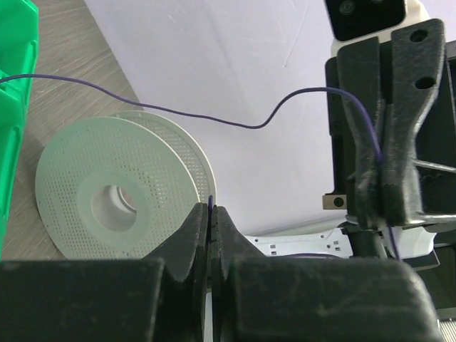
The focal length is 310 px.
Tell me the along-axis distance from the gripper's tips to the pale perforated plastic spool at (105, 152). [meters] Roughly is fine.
0.13
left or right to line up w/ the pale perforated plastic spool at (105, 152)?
left
